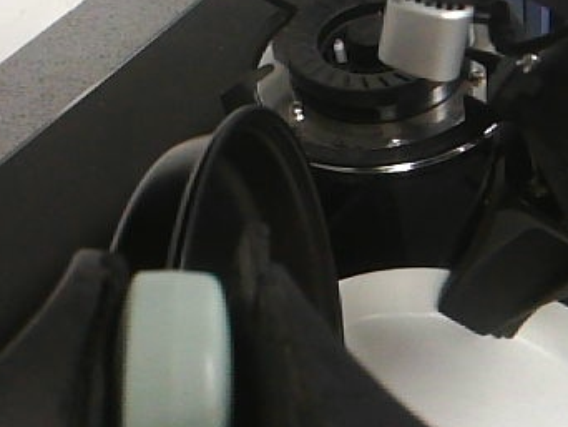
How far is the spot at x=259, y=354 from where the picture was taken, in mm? 99 millimeters
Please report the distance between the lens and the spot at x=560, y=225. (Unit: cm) 29.0 centimeters
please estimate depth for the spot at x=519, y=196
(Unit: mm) 289 millimeters
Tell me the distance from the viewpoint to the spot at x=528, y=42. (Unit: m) 0.257 meters
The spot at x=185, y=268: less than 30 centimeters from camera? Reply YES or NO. YES
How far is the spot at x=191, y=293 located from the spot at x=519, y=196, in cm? 20.9 centimeters
